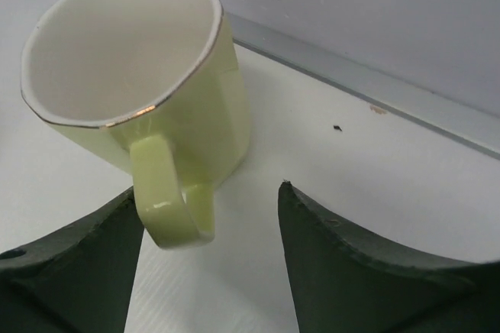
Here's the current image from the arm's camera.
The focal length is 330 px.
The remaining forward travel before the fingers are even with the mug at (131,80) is 4.8 centimeters.
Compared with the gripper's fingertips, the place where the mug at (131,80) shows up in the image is higher.
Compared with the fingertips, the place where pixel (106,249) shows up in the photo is lower.
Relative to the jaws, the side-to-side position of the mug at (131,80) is 3.9 centimeters left.
